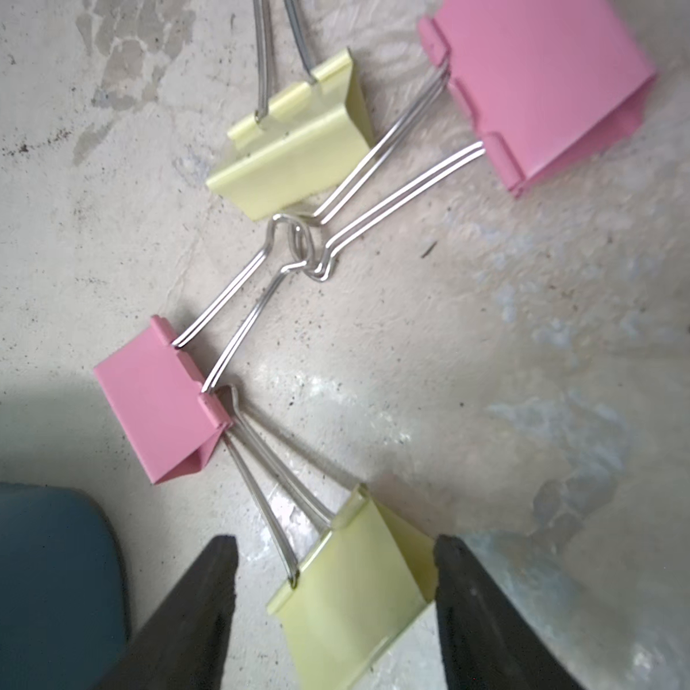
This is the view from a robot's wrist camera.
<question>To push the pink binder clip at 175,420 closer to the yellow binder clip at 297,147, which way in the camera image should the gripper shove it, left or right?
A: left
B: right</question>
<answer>B</answer>
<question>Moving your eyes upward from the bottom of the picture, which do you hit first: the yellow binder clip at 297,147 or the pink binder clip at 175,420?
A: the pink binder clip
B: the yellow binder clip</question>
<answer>A</answer>
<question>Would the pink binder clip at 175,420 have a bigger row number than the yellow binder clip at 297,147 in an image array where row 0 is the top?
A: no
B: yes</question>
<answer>B</answer>
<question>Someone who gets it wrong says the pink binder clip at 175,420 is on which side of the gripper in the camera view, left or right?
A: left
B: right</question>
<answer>B</answer>
